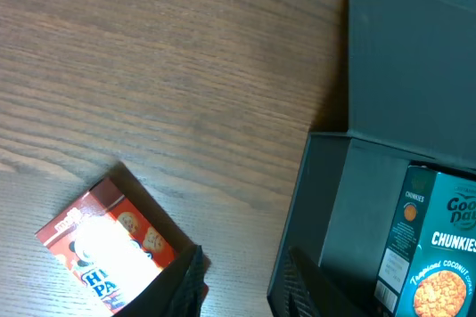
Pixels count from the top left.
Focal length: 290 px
Prompt: lateral delta fingertips to the box at pixel [448, 205]
(Unit: centimetres)
Response: 19.7 centimeters to the right.

Prompt: please estimate depth for the box at pixel [448, 205]
(Unit: centimetres)
Response: Approximately 27.2 centimeters.

